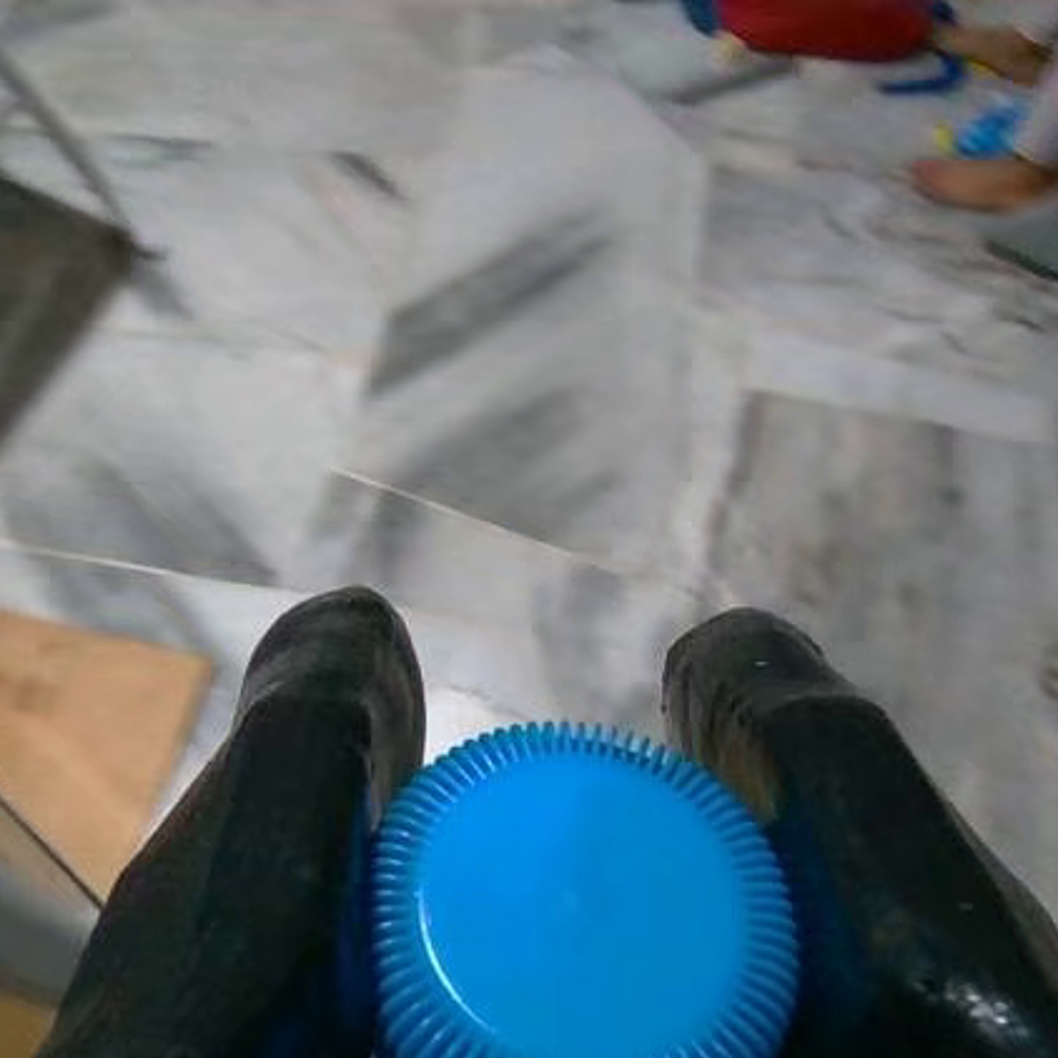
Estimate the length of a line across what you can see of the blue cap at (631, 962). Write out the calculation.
True size ≈ 2.7 cm
Endpoints: (374, 962), (798, 962)
Size in the image = 798 − 374 = 424 px
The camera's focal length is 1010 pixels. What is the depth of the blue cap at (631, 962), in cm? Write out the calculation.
Distance from the camera = focal length × true size ÷ size in the image = 1010 × 2.7 ÷ 424 = 6.4 cm
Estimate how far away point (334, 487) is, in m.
0.976
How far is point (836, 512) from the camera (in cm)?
96.7
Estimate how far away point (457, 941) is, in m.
0.063
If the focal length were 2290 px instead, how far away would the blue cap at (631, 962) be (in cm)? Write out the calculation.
Distance from the camera = focal length × true size ÷ size in the image = 2290 × 2.7 ÷ 424 = 14.6 cm
